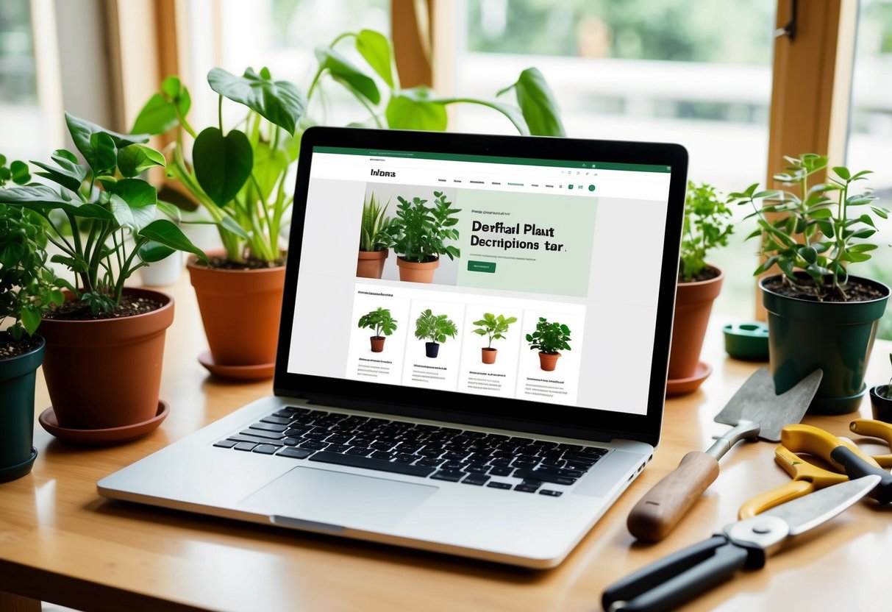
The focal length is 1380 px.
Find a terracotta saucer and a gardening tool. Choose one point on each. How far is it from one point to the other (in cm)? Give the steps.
Terracotta saucer: pixel (103, 432), depth ≈ 100.1 cm
Gardening tool: pixel (704, 465), depth ≈ 92.0 cm
Difference across the image ≈ 42.1 cm
Depth difference = 100.1 - 92.0 = 8.1 cm
Distance = √(difference across the image² + depth difference²) = √(42.1² + 8.1²) = 42.9 cm
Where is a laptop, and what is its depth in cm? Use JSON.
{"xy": [440, 332], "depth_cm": 102.3}
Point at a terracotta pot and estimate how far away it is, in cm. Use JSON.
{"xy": [106, 365], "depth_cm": 98.9}
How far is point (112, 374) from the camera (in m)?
0.99
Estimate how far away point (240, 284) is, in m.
1.14
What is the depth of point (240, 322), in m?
1.15
